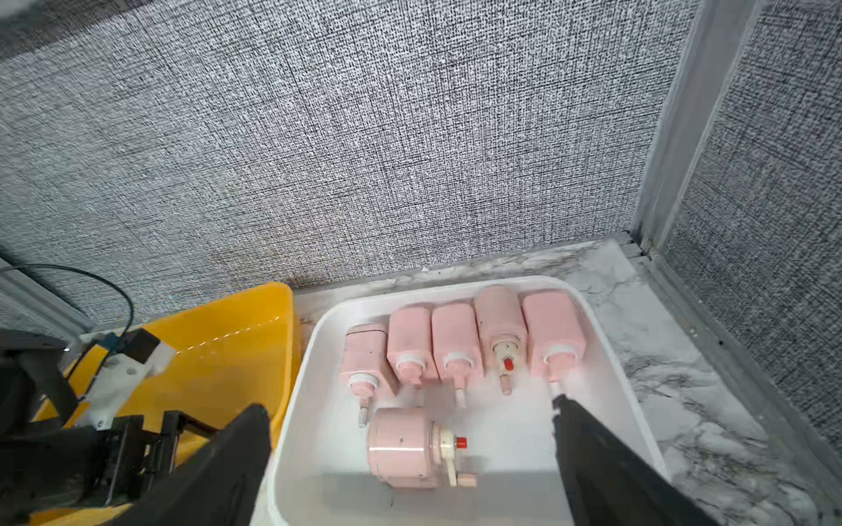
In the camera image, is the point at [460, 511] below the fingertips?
yes

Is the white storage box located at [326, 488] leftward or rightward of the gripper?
left

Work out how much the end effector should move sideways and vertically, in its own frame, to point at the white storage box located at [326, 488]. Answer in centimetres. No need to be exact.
10 to the left; 28 down

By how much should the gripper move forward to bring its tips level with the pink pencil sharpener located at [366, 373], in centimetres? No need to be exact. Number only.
19

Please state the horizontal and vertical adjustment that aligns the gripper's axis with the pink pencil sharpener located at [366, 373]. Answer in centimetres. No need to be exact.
5 to the left; 18 down

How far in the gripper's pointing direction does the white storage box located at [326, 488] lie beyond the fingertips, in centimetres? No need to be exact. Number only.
13

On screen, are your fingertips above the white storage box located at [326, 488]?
yes

